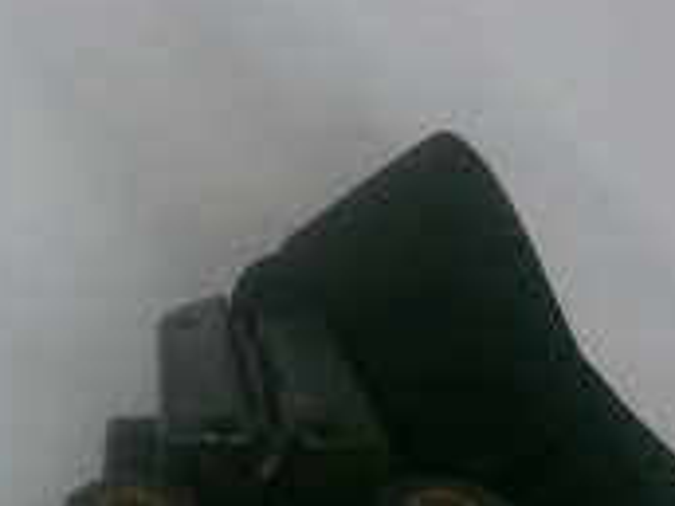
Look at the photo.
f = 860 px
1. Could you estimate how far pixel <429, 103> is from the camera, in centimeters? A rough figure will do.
16
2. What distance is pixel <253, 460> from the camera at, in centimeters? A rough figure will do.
8
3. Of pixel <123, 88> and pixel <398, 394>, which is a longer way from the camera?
pixel <123, 88>
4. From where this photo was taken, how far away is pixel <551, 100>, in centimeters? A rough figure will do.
16
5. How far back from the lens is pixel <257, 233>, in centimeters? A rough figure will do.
14
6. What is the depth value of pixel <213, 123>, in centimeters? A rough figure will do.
15
